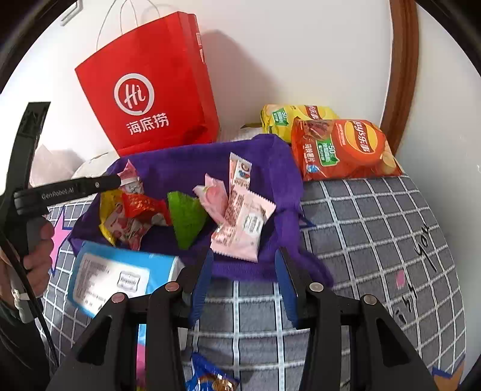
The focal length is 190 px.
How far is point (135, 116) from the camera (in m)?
0.27
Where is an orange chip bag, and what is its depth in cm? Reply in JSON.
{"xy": [343, 150], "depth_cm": 24.3}
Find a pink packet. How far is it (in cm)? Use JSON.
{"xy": [243, 226], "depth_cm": 19.5}
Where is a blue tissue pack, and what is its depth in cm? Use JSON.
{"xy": [120, 276], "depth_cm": 13.9}
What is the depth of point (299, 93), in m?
0.36
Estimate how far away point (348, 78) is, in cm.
31.5
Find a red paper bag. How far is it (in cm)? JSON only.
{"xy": [150, 90], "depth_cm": 23.0}
